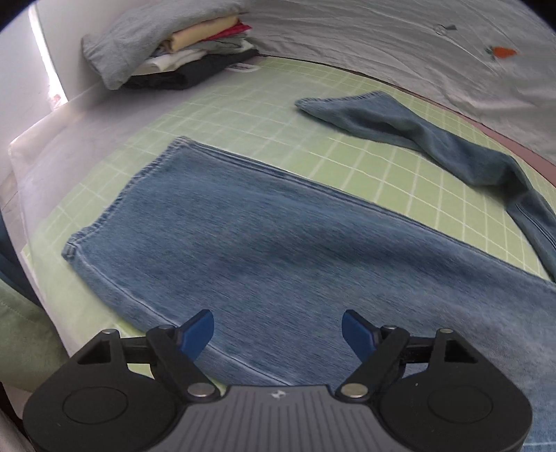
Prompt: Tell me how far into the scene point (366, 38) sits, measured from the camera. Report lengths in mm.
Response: Maybe 419 mm.

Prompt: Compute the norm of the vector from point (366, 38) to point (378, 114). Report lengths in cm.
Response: I get 32.8 cm.

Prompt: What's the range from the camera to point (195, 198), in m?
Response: Its depth is about 0.252 m.

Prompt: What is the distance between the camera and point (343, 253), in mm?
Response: About 217 mm.

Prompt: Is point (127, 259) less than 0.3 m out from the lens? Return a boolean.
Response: True

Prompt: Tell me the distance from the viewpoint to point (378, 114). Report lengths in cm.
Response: Its depth is about 30.7 cm.

